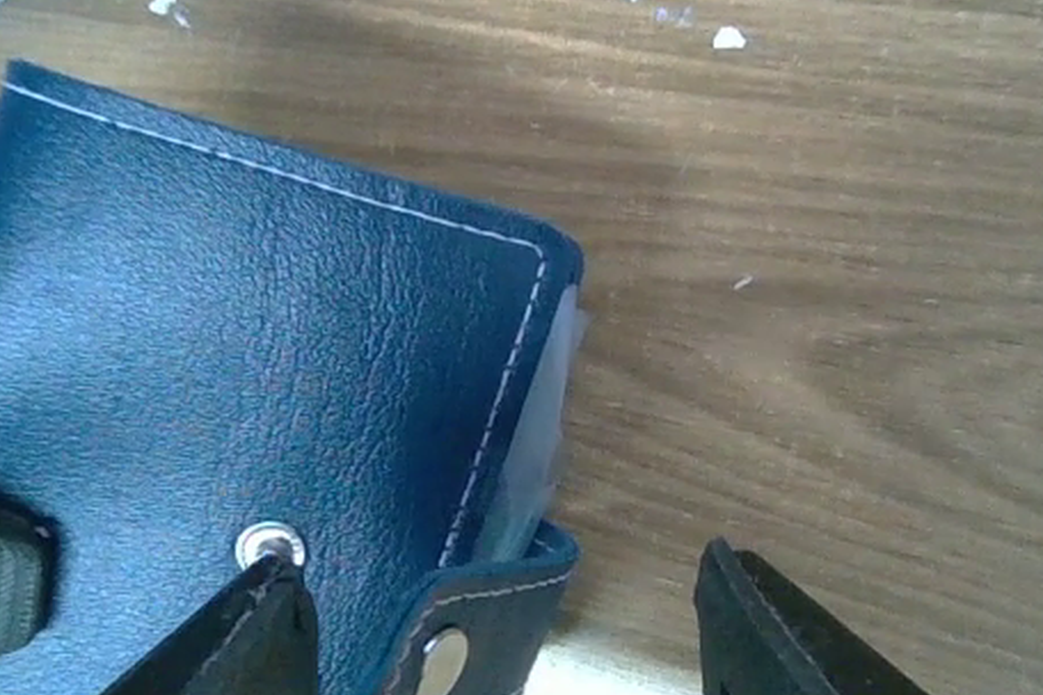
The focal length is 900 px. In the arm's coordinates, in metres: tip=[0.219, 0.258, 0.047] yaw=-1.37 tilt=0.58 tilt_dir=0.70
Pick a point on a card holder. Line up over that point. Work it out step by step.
Card holder: pixel (209, 330)
Going straight down, the gripper lands at: (544, 572)
Gap right in the image: about -0.038 m
Gap up in the image: about 0.030 m
Image right, in the arm's axes = (cos(yaw), sin(yaw)) = (cos(-1.37), sin(-1.37)) = (0.199, -0.980)
Image up, in the arm's axes = (-sin(yaw), cos(yaw)) = (0.980, 0.199)
Move = gap right * image right + gap up * image up = -0.038 * (0.199, -0.980) + 0.030 * (0.980, 0.199) = (0.022, 0.043) m
New position = tip + move = (0.219, 0.258) + (0.022, 0.043) = (0.241, 0.301) m
Distance to move = sqrt(0.022^2 + 0.043^2) = 0.048 m
Already lined up (within 0.02 m)? 0.048 >= 0.02, so no
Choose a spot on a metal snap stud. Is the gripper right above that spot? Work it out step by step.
Metal snap stud: pixel (447, 650)
Going straight down, the gripper lands at: (544, 572)
Gap right in the image: about -0.008 m
Gap up in the image: about -0.006 m
Image right, in the arm's axes = (cos(yaw), sin(yaw)) = (cos(-1.37), sin(-1.37)) = (0.199, -0.980)
Image up, in the arm's axes = (-sin(yaw), cos(yaw)) = (0.980, 0.199)
Move = gap right * image right + gap up * image up = -0.008 * (0.199, -0.980) + (-0.006) * (0.980, 0.199) = (-0.007, 0.007) m
New position = tip + move = (0.219, 0.258) + (-0.007, 0.007) = (0.212, 0.265) m
Distance to move = sqrt((-0.007)^2 + 0.007^2) = 0.010 m
Lined up (within 0.02 m)? 0.010 < 0.02, so yes
